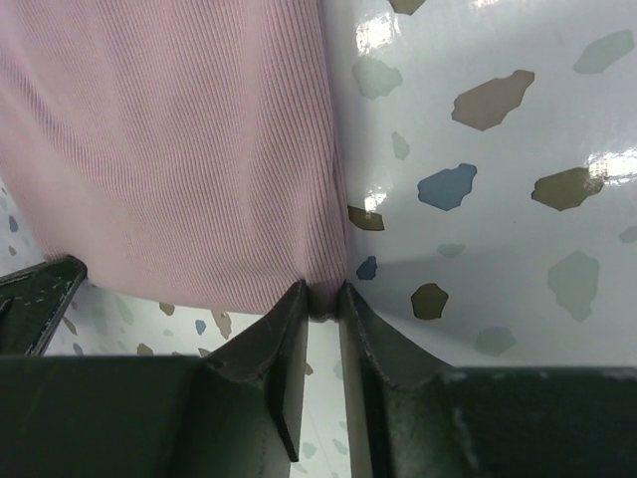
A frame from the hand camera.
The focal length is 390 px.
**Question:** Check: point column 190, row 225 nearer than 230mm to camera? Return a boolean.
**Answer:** True

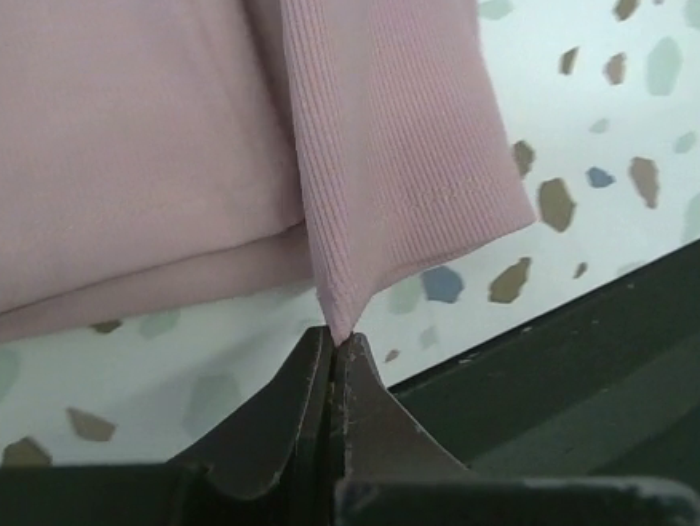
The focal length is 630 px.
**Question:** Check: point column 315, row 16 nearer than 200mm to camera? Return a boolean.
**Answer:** True

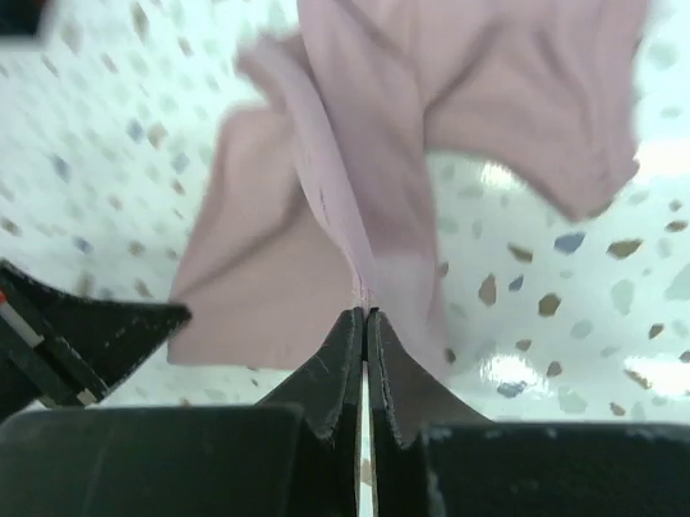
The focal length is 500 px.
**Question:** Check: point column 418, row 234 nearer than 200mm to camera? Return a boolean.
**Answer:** False

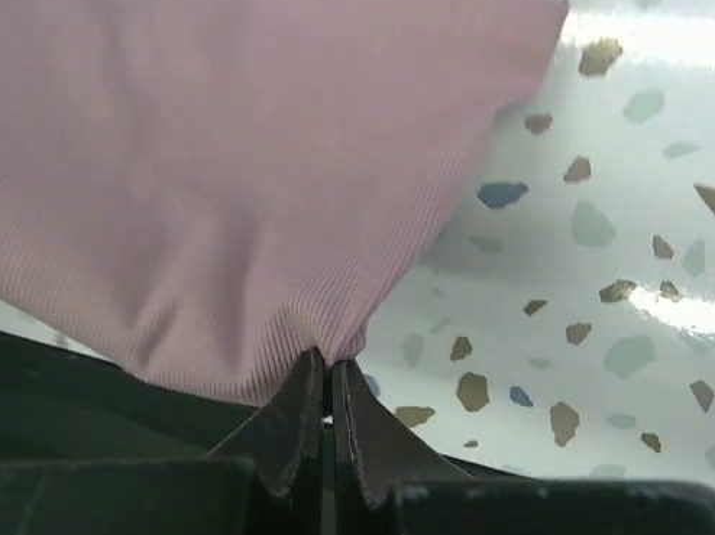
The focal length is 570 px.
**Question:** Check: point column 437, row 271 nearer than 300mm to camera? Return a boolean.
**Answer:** True

